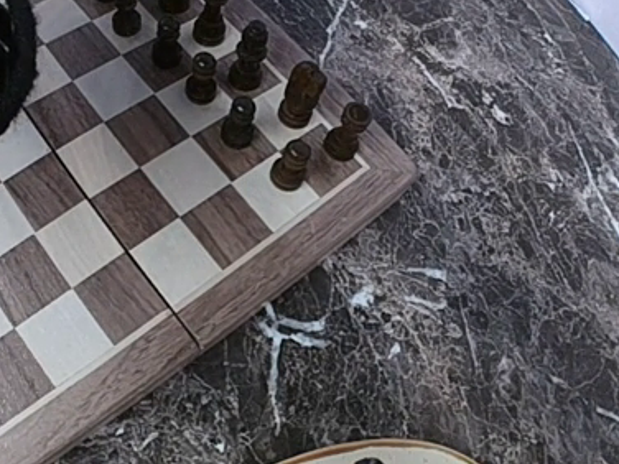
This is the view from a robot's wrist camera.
camera-to-pixel <290, 245> distance:
25 centimeters.
pixel <555, 316> depth (from camera):
31 centimeters.
pixel <456, 185> distance to camera:
32 centimeters.
